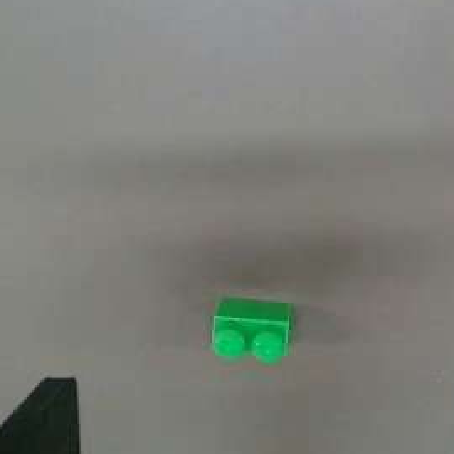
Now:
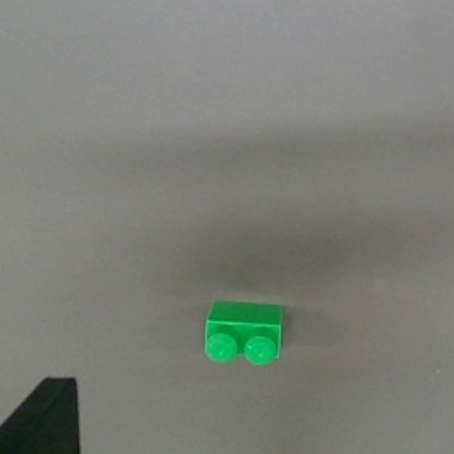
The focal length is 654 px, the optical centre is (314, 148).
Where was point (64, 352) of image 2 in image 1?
[66, 351]
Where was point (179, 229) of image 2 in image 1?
[188, 224]
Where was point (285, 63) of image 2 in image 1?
[297, 59]
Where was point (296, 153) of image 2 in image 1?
[307, 150]
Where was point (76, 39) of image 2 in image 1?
[90, 32]
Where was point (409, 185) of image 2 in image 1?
[419, 184]
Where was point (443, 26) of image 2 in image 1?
out of view
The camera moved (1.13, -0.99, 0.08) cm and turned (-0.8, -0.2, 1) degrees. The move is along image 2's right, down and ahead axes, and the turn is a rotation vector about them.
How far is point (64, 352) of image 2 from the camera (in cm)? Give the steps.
In image 1: (66, 351)
Lens distortion: small
Without the rotation = (66, 351) rotated by (0.8, 0.2, -1) degrees = (73, 345)
Parallax in x = 73 - 64 = 9 px, too small to triangulate
Estimated depth ~ 58.1 cm
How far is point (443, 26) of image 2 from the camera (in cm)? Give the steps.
In image 1: out of view, so can't triangulate
Estimated depth ~ 52.0 cm
